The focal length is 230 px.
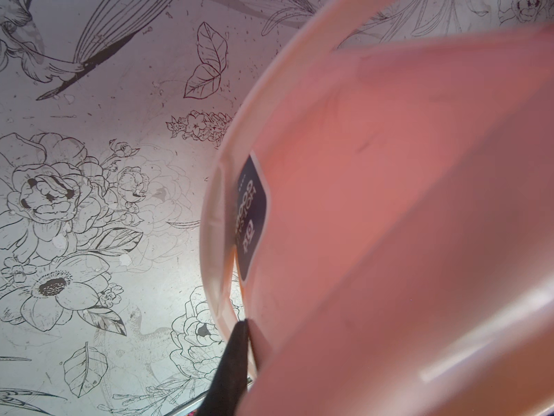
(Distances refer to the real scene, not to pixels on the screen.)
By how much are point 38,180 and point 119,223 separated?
0.07 m

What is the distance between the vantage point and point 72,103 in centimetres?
18.9

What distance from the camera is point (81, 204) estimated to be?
8.06 inches

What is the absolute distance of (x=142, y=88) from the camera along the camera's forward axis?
0.20 m

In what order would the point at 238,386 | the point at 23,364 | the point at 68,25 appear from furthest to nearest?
the point at 23,364 > the point at 68,25 > the point at 238,386

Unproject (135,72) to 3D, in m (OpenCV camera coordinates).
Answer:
(-0.127, -0.113, 0.200)

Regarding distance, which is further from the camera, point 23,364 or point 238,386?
point 23,364

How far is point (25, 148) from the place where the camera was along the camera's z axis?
0.605 ft

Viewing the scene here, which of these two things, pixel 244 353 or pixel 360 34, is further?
pixel 360 34

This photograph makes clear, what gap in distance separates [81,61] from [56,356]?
0.26 m

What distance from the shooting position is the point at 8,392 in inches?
8.38

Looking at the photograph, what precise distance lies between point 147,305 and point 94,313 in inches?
1.94

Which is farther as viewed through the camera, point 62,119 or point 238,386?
point 62,119

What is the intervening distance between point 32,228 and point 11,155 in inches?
2.42

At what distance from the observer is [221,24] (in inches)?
8.46

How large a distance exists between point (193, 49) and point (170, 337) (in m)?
0.28

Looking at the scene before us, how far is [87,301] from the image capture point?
0.22 metres

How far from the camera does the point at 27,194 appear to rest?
0.625ft

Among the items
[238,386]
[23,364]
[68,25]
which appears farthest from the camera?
[23,364]

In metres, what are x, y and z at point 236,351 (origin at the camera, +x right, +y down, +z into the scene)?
(-0.013, 0.043, 0.076)

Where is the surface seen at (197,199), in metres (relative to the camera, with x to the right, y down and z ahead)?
(-0.083, -0.008, 0.237)

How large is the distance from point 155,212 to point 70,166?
0.08 m

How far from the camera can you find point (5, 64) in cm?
17.1
